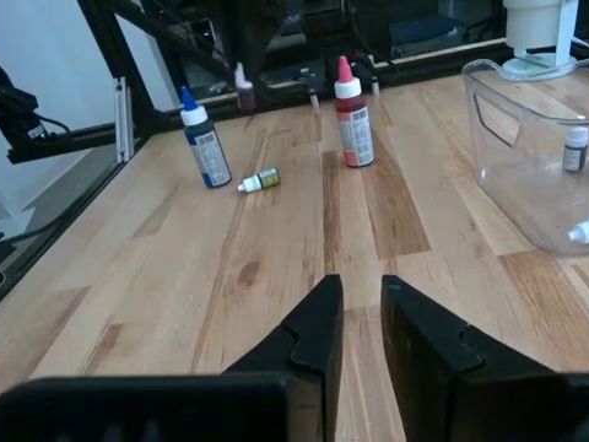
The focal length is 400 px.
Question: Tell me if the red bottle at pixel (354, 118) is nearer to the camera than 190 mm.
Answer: no

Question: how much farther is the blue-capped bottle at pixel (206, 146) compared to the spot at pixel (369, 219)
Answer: It's 107 mm farther away.

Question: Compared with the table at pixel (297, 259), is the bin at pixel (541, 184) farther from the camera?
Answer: no

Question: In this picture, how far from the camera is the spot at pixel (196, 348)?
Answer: Its depth is about 287 mm.

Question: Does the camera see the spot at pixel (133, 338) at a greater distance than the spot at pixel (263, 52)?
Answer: no

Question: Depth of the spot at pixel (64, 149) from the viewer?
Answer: The depth is 803 mm.

